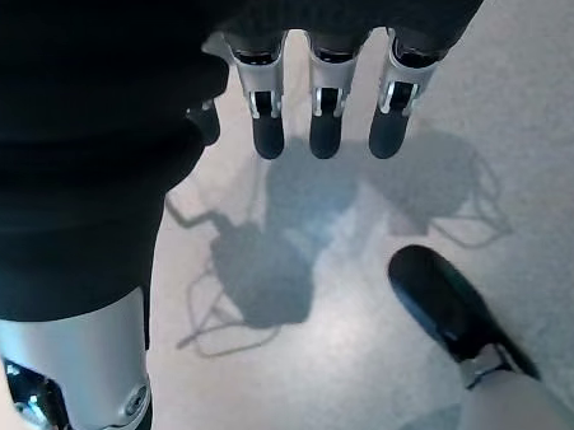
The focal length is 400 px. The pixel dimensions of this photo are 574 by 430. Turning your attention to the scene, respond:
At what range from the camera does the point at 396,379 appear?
481 millimetres

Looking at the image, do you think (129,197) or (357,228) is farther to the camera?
(357,228)

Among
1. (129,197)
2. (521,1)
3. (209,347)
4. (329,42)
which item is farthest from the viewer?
(209,347)

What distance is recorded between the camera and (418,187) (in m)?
0.49

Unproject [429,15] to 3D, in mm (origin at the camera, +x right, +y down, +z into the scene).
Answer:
(31, -44, 93)

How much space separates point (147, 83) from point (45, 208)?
0.03 metres

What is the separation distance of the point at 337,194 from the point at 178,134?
45.1cm

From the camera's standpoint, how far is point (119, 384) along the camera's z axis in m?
0.09

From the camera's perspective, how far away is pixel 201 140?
8.5 cm

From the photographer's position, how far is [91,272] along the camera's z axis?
0.08 meters

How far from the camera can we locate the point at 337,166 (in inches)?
20.51

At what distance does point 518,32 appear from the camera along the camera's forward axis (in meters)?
0.47

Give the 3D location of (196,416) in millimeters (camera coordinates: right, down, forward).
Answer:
(-126, 281, 549)

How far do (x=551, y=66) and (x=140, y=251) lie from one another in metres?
0.52

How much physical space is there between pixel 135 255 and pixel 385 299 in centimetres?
44.8

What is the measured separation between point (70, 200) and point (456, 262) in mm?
476

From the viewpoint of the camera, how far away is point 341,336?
1.651ft

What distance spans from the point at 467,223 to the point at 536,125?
127 millimetres

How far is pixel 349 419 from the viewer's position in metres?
0.49

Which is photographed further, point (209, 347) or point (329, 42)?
point (209, 347)

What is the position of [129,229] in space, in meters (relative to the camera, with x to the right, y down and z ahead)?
(-0.031, 0.003, 0.078)

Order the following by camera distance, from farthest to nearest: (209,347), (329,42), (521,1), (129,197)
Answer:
(209,347) → (521,1) → (329,42) → (129,197)

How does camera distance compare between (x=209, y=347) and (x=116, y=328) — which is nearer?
(x=116, y=328)
